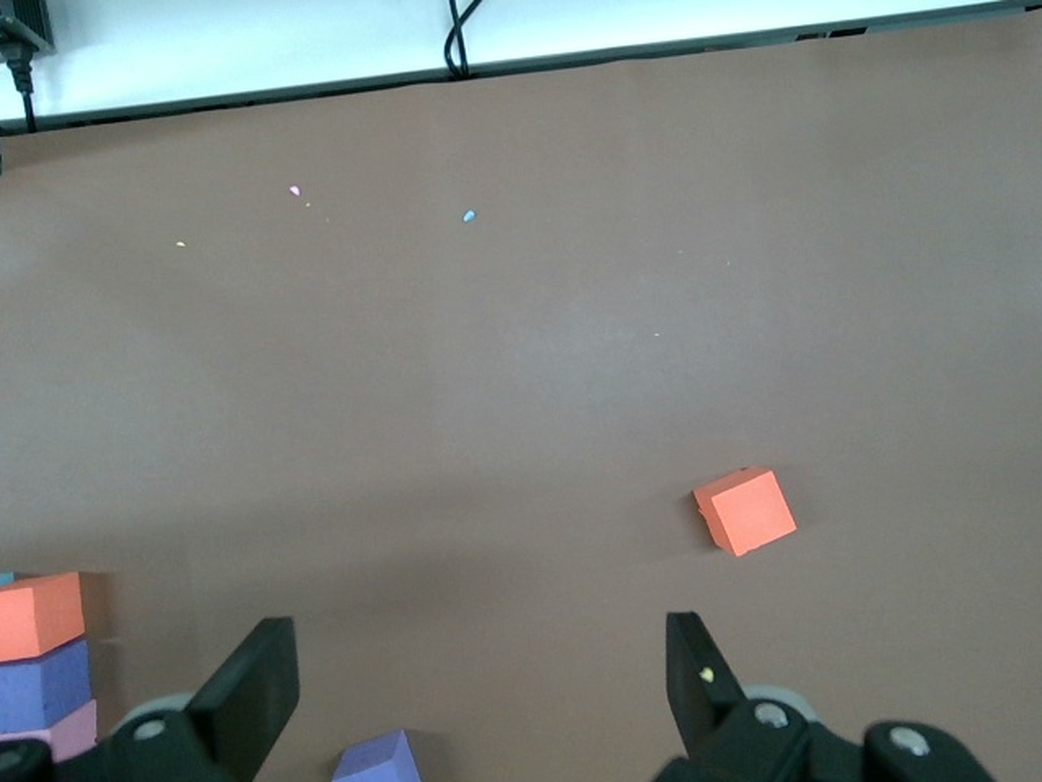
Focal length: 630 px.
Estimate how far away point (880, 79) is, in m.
0.64
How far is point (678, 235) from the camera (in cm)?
63.2
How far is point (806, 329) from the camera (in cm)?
63.1
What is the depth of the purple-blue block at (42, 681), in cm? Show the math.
Physical span ≈ 6.3 cm
Edge pixels: (40, 656), (48, 727)
Span in the image = √((48 − 40)² + (727 − 656)²) = 71 px
Distance = focal length × physical span ÷ span in the image = 630 × 6.3 ÷ 71 = 55.9 cm
